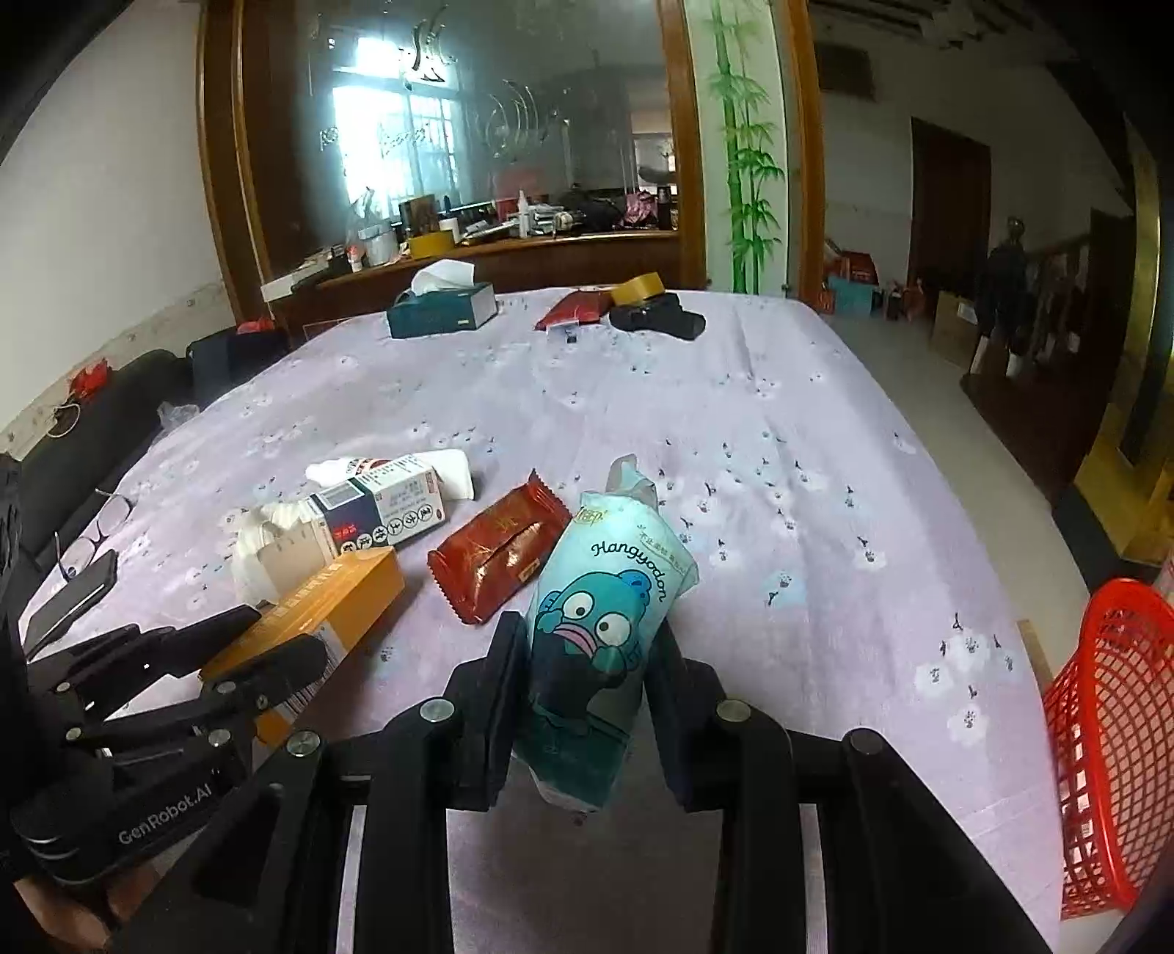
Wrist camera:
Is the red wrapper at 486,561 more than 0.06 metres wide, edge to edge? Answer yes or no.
No

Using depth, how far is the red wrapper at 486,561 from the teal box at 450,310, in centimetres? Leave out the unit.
49.9

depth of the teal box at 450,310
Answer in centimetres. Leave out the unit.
57.1

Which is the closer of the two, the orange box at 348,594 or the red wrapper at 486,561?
orange box

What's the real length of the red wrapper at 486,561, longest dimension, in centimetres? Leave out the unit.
7.0

